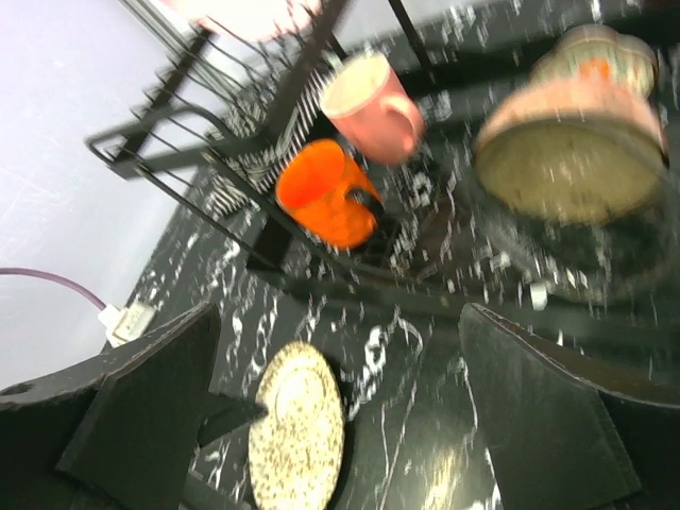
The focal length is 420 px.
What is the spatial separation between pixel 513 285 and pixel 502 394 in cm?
28.1

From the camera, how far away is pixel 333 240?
0.451 m

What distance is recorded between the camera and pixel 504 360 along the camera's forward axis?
4.25 inches

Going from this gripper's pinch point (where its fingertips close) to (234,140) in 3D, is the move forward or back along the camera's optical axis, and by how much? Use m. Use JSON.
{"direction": "forward", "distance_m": 0.092}

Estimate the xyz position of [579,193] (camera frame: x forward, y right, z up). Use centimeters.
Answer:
(31.9, 18.2, 5.1)

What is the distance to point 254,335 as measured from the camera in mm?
520

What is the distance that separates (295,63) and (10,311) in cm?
68.8

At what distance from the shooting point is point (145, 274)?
75.2 centimetres

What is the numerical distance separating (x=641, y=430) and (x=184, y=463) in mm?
108

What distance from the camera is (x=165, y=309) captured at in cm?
65.9

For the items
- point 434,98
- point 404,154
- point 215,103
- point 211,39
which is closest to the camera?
point 211,39

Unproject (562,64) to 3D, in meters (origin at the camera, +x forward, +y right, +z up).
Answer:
(0.369, 0.196, 0.175)

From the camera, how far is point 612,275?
32.7cm

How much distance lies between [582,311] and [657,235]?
8.3 centimetres

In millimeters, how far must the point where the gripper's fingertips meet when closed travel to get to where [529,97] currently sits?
220

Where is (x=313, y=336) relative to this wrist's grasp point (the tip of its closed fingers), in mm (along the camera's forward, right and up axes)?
(317, -32, -66)

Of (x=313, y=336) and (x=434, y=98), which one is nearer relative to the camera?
(x=313, y=336)

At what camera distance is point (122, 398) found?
83 mm

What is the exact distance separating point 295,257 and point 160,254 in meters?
0.343

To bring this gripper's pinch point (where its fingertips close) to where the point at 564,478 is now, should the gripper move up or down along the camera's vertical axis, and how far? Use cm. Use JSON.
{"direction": "down", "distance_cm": 2.3}

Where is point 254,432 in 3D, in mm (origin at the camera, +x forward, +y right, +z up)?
(436, -95, -183)

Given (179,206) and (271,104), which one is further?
(179,206)

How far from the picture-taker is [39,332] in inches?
27.35

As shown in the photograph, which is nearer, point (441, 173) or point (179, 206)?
point (441, 173)

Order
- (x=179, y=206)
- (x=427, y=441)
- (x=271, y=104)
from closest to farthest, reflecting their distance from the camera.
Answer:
(x=271, y=104)
(x=427, y=441)
(x=179, y=206)

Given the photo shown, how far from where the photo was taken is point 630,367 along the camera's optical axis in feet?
0.959

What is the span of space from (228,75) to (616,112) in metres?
0.824
